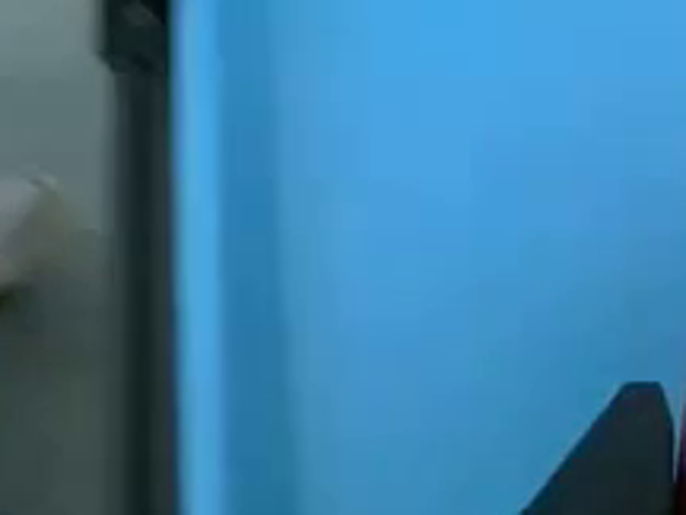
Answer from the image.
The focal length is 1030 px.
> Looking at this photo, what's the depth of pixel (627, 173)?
27.3 cm
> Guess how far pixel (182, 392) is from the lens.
24.3 cm
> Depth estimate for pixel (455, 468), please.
25.1 cm
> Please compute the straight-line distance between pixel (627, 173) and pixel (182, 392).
12.7 cm
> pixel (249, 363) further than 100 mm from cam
yes
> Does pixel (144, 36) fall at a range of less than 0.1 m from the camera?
no
